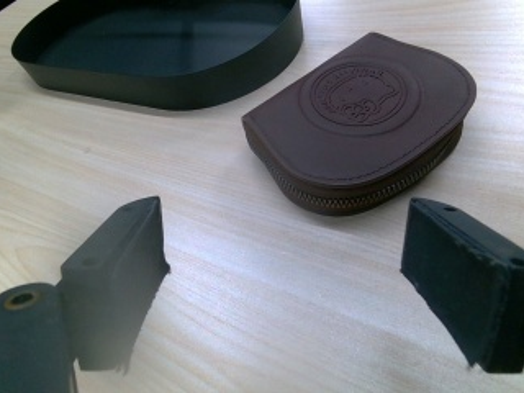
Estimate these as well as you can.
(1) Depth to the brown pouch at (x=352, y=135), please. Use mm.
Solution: Around 168 mm.
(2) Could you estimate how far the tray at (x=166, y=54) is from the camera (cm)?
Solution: It's about 31.1 cm away.
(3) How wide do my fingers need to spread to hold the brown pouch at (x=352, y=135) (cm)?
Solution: It measures about 10.8 cm.
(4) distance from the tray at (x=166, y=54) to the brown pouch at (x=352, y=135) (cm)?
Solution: Around 21.1 cm, point to point.
